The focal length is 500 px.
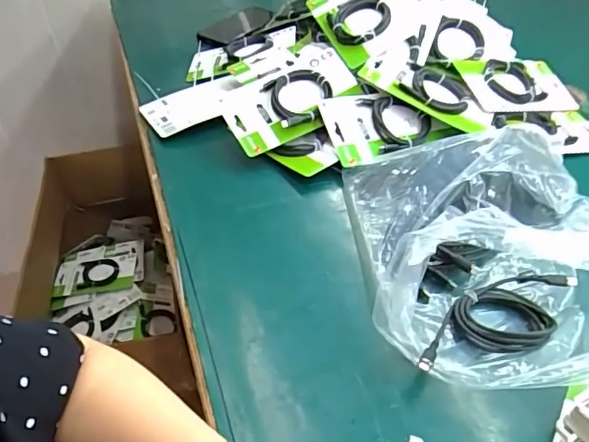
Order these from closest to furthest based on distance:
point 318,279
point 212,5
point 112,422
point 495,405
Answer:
point 112,422
point 495,405
point 318,279
point 212,5

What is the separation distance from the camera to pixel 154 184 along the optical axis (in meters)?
0.62

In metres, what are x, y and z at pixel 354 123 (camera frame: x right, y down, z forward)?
(0.077, -0.123, 0.654)

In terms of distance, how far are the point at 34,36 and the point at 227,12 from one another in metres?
0.47

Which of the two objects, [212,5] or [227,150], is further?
[212,5]

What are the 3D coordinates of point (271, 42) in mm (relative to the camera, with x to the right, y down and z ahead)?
(-36, -272, 796)

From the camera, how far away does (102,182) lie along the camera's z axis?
1.18 metres

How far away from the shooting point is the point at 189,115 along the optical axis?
0.70 meters

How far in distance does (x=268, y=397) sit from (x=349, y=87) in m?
0.43

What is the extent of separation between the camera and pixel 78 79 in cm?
117.5

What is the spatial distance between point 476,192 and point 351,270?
138mm

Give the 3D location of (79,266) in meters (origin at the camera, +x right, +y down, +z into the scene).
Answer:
(-0.483, 0.104, 1.113)

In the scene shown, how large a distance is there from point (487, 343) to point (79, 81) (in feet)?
3.55

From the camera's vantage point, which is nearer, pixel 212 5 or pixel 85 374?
pixel 85 374

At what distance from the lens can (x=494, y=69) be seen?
72.4cm

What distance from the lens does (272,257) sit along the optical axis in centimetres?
52.4

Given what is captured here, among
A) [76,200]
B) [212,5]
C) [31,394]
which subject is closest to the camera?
[31,394]

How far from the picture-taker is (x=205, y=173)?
625 mm

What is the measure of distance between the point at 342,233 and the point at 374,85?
0.779 ft

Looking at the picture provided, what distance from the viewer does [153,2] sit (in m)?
1.07

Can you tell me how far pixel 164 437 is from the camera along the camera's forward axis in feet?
1.06

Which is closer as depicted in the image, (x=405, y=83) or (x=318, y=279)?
(x=318, y=279)

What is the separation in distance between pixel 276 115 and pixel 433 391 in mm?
401
